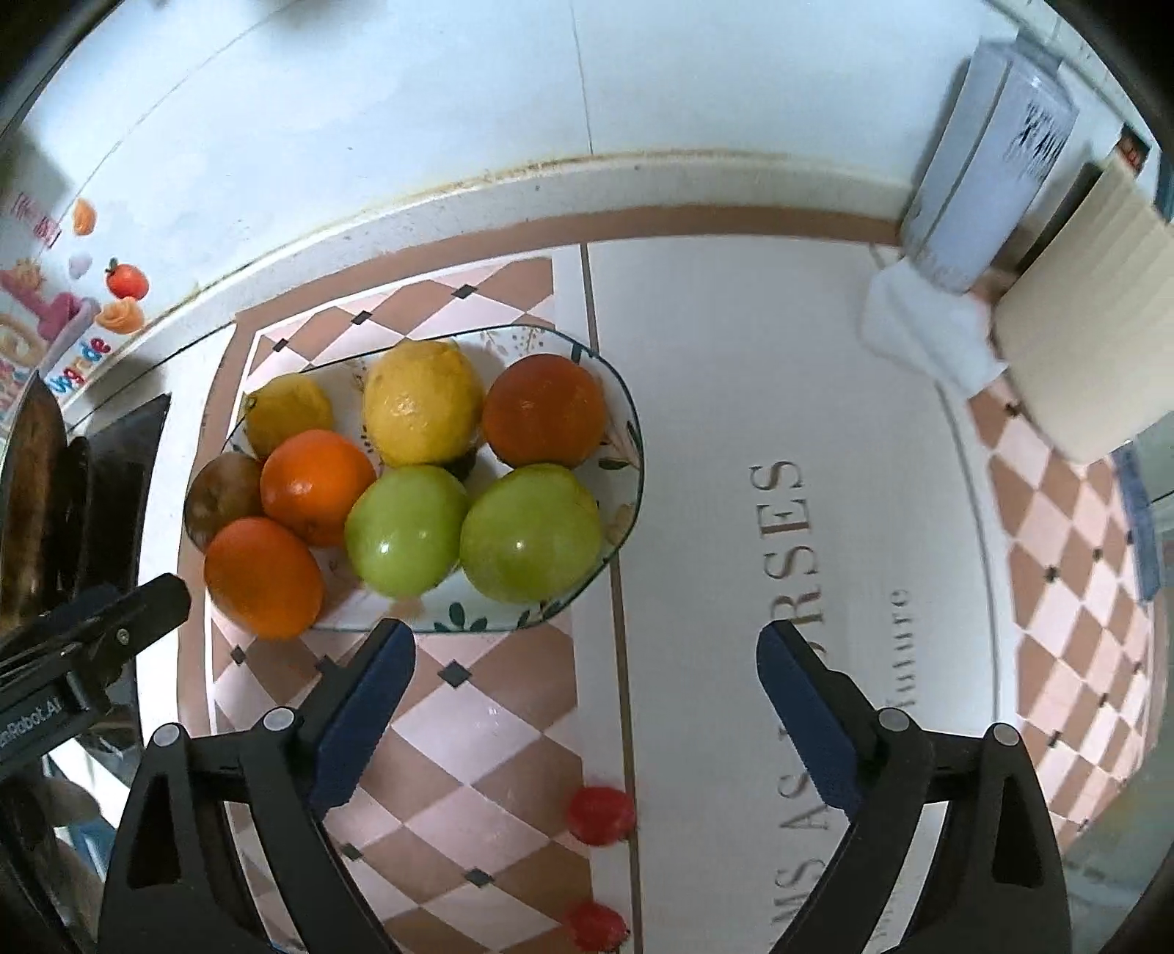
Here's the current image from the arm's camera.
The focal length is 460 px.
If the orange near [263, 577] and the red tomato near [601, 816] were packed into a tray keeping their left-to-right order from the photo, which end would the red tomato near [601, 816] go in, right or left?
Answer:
right
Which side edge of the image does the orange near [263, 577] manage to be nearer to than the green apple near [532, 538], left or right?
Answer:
left
